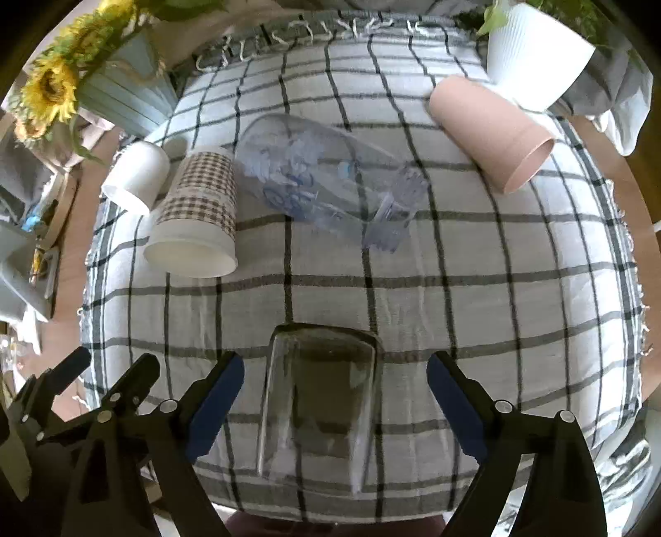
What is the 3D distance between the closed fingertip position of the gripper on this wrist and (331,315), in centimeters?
5.4

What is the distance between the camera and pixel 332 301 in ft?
0.600

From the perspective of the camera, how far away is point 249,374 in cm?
17.9

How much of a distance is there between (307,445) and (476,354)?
0.467 feet

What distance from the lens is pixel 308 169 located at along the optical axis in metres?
0.133

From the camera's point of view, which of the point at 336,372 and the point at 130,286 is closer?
the point at 336,372

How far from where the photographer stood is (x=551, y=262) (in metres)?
0.166

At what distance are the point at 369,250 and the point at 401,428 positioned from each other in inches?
5.26

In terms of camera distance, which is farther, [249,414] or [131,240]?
[131,240]

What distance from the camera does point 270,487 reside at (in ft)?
0.513

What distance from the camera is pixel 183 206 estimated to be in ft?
0.465

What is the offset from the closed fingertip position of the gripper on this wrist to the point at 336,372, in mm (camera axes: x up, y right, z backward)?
(-26, 1, -43)

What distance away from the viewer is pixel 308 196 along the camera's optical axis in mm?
141

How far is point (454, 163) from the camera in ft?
0.641

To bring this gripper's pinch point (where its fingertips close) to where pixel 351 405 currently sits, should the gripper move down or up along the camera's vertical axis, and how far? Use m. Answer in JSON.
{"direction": "down", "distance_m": 0.049}

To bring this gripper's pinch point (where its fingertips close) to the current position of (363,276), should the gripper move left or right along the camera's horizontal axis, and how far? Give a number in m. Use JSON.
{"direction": "right", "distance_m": 0.020}

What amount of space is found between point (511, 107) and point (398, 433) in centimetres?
27.0

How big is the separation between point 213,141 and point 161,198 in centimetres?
8.8

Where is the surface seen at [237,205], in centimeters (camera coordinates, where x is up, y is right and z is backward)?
(7.0, -8.7, -21.0)

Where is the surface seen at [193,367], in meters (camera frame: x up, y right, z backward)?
(-0.071, -0.119, -0.185)

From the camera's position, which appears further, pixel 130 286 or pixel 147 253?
pixel 130 286

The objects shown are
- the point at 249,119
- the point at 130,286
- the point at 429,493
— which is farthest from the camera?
the point at 249,119

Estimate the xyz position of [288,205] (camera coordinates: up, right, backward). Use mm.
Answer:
(49, -28, -152)

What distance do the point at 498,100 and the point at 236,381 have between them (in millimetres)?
263

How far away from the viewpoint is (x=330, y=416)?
0.543ft

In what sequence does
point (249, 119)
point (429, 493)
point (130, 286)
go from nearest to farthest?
1. point (429, 493)
2. point (130, 286)
3. point (249, 119)

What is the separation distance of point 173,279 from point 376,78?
31.7 centimetres
